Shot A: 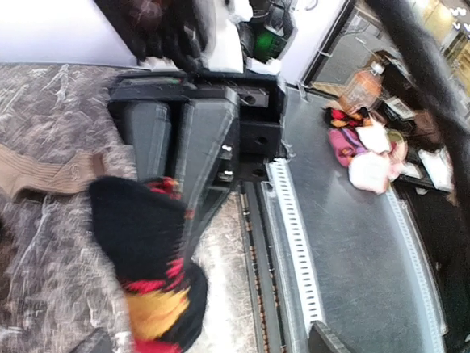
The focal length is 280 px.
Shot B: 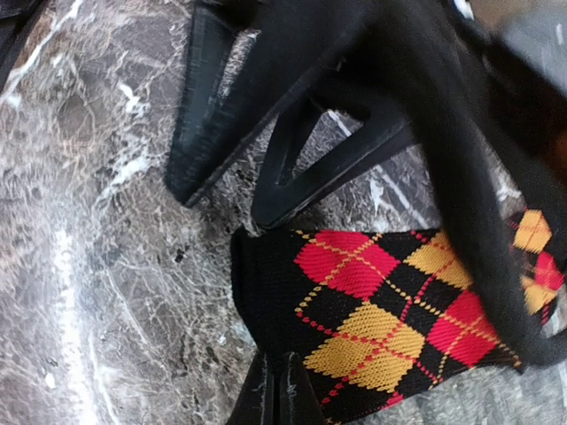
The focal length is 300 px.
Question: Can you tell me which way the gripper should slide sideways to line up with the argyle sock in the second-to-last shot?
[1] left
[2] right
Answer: [1] left

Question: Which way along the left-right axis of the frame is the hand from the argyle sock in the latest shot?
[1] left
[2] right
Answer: [1] left

